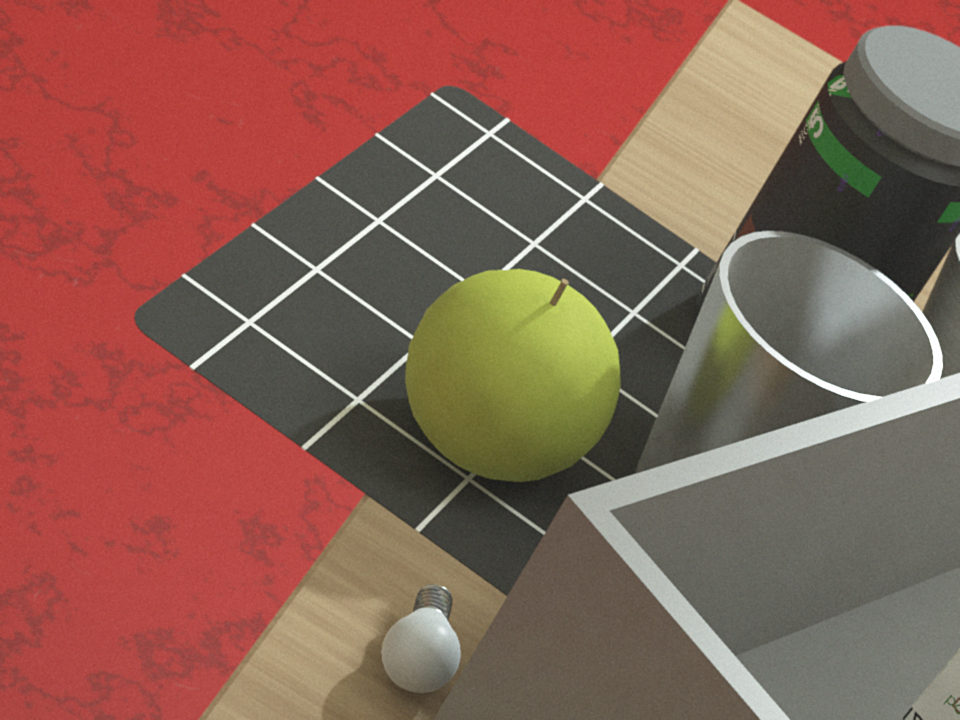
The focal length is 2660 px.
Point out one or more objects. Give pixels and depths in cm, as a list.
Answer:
- bulb (423, 644): 82.0 cm

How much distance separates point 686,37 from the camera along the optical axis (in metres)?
2.723

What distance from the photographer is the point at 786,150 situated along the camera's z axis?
1004 mm

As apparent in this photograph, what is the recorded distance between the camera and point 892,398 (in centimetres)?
84.3

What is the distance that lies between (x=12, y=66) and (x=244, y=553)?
54.6 cm

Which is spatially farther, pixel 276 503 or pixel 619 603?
pixel 276 503

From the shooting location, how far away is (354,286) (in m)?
0.977

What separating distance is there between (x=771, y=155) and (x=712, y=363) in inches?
11.26

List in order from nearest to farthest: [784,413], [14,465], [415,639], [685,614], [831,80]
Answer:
[685,614] → [415,639] → [784,413] → [831,80] → [14,465]

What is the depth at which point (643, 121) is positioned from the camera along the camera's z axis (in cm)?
114.7

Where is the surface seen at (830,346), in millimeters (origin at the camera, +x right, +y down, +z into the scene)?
(126, -5, 956)

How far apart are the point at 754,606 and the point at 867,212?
0.172 m

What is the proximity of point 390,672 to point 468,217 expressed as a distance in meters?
0.263

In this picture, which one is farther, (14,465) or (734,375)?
(14,465)

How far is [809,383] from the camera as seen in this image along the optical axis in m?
0.877

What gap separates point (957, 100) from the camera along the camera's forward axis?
97.0cm

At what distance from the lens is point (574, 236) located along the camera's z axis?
1.059 m

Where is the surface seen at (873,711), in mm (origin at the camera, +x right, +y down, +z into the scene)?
(135, 121, 914)
